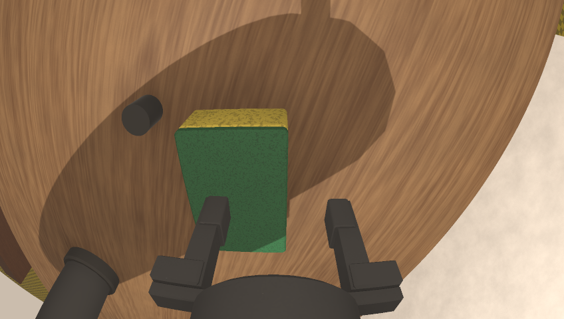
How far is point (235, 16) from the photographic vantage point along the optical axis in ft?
0.449

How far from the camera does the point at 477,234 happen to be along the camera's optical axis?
424 mm

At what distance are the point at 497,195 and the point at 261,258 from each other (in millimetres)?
500

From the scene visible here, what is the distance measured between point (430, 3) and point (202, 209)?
188mm

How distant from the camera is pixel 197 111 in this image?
162mm

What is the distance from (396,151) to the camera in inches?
7.24

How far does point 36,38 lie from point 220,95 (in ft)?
0.601

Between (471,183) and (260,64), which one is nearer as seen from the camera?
(260,64)

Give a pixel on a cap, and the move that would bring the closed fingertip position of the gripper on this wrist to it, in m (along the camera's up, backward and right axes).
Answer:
(141,115), offset (0.054, -0.017, -0.088)

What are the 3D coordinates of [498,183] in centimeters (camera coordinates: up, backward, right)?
(-5.0, -40.4, 46.1)

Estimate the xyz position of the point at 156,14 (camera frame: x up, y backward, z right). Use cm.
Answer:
(9.4, -13.3, -8.1)

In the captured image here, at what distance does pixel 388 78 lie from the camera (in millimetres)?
156

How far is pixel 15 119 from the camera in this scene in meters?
0.162

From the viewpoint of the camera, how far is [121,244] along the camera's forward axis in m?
0.243

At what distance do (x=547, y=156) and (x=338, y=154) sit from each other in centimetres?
46.7

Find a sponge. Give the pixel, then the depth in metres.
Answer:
(239, 172), 0.147 metres

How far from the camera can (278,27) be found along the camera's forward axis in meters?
0.141

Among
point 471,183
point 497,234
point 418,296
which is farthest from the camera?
point 418,296

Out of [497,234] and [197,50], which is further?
[497,234]
